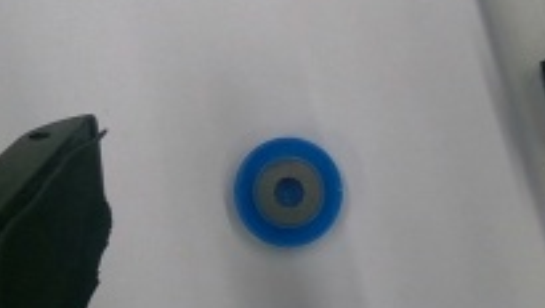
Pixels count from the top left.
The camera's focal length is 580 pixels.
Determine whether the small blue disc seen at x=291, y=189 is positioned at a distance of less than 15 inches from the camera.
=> yes
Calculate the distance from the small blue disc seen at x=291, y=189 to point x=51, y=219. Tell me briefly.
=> Just about 3 inches.
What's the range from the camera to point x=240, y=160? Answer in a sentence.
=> The depth is 6 inches.
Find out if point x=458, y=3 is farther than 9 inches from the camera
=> no
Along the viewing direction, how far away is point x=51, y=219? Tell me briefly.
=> Somewhere near 3 inches.
